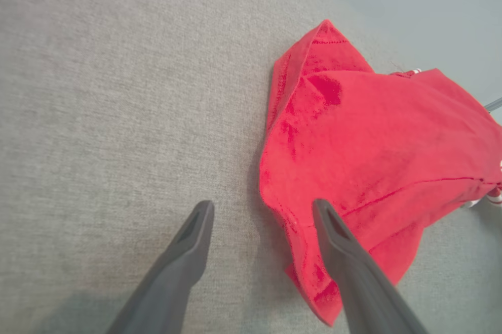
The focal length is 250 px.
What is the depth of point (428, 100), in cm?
20.6
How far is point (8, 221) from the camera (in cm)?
8.5
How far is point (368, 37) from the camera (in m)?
0.31
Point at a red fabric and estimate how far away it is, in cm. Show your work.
Location: (383, 145)
Endpoints: (274, 69), (421, 235)
Size in the image = sqrt((421 - 274)**2 + (235 - 69)**2) = 222 px
Actual size ~ 15.3 cm
Depth = focal length * actual size / size in the image = 250 * 15.3 / 222 = 17.2 cm
